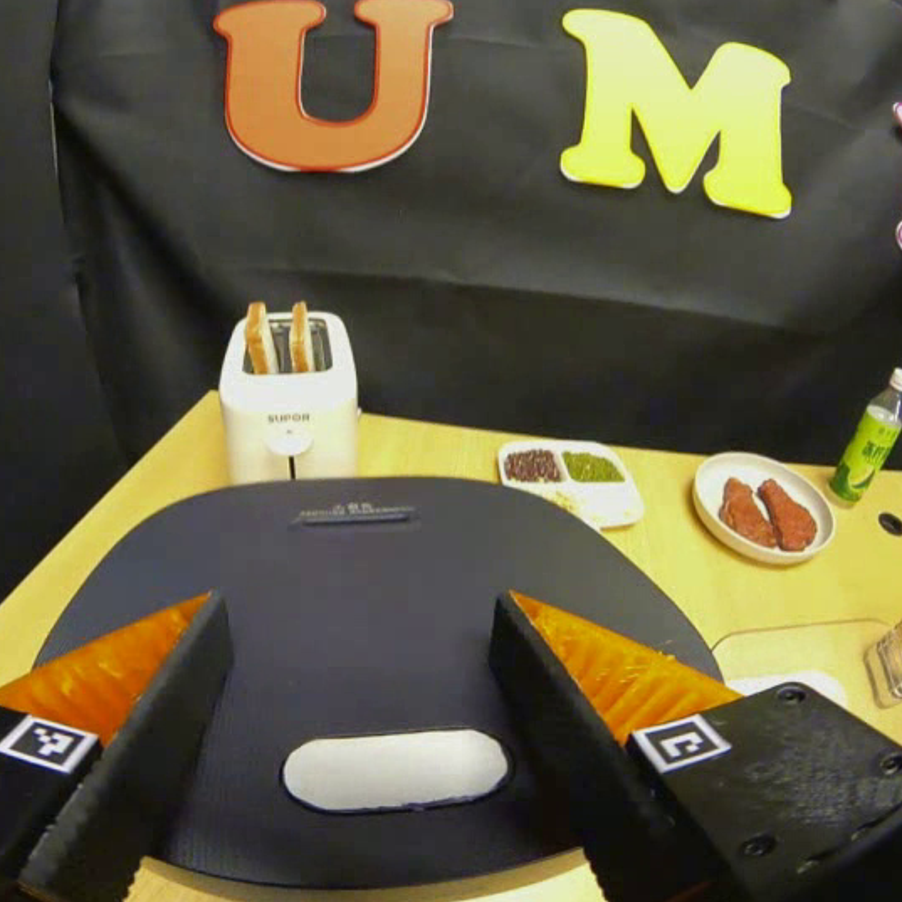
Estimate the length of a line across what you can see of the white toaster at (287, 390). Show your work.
Actual size ~ 10.9 cm
Opposite edges: (220, 395), (356, 386)
Size in the image = sqrt((356 - 220)**2 + (395 - 386)**2) = 136 px
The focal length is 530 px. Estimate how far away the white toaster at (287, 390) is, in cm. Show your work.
Depth = focal length * actual size / size in the image = 530 * 10.9 / 136 = 42.5 cm
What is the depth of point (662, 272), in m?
0.571
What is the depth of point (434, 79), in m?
0.519
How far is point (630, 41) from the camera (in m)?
0.455
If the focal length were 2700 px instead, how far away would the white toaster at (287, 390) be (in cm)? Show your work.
Depth = focal length * actual size / size in the image = 2700 * 10.9 / 136 = 216.4 cm
